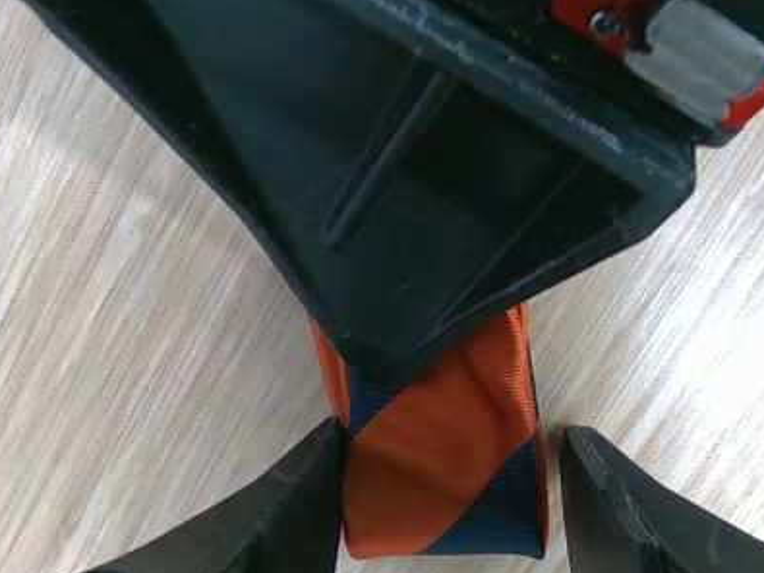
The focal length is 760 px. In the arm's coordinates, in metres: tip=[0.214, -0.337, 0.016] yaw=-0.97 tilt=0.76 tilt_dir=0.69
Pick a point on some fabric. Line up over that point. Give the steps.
Fabric: pixel (445, 465)
Going straight down, the gripper lands at: (458, 432)
Gap right in the picture: about -0.001 m
Gap up in the picture: about -0.002 m
Picture right, in the arm's axes = (cos(yaw), sin(yaw)) = (cos(-0.97), sin(-0.97)) = (0.565, -0.825)
Picture up, in the arm's axes = (-sin(yaw), cos(yaw)) = (0.825, 0.565)
Move = gap right * picture right + gap up * picture up = -0.001 * (0.565, -0.825) + (-0.002) * (0.825, 0.565) = (-0.002, 0.000) m
New position = tip + move = (0.214, -0.337) + (-0.002, 0.000) = (0.212, -0.337) m
Length of the move = sqrt((-0.002)^2 + 0.000^2) = 0.002 m
Lined up before the move (within 0.02 m)? 0.002 < 0.02, so yes
